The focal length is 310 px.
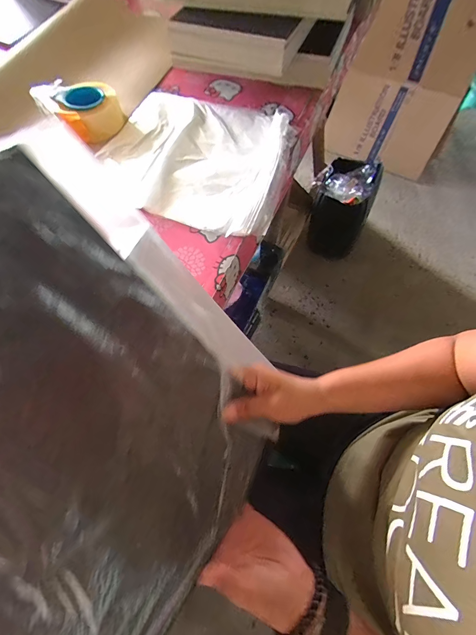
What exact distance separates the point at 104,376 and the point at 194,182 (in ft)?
1.401

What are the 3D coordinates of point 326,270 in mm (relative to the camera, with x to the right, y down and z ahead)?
(430, -226, 1520)

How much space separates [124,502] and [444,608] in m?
0.236

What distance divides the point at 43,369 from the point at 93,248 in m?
0.105

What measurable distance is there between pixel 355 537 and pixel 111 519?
0.263m

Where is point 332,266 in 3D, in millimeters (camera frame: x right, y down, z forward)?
(456, -246, 1515)

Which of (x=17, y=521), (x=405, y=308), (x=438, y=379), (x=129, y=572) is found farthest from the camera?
(x=405, y=308)

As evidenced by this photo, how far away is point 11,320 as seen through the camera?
234mm

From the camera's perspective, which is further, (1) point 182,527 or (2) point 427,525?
(1) point 182,527

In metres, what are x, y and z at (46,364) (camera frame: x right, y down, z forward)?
(-0.149, 0.036, 0.243)

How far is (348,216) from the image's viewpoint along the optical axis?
4.254 feet

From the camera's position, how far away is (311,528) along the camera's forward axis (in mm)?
486

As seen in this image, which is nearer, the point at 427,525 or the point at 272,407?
the point at 427,525

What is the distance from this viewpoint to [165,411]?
0.281 meters

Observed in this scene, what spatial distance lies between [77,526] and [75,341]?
5.57 inches

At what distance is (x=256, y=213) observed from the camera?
53.3 centimetres

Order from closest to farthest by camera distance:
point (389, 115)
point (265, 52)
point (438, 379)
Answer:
point (438, 379) → point (265, 52) → point (389, 115)

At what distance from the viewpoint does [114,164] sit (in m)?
0.599

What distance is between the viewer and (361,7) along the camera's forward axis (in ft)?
2.931

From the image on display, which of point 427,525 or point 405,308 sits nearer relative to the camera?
point 427,525

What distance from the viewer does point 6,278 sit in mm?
234

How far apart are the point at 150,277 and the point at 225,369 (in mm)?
117

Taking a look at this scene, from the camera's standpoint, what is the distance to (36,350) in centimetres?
24.1
